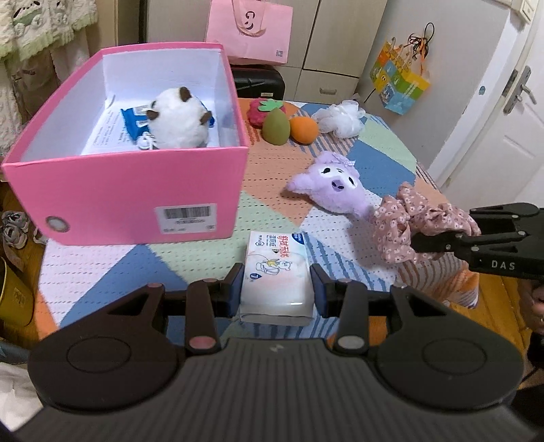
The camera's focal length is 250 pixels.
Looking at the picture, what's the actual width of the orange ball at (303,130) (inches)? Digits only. 1.7
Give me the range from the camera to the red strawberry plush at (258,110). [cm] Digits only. 35.4
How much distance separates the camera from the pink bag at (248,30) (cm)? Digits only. 76.4
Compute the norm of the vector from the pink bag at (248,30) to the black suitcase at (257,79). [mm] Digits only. 206
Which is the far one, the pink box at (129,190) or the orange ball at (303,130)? orange ball
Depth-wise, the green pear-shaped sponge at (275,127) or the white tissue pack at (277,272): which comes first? white tissue pack
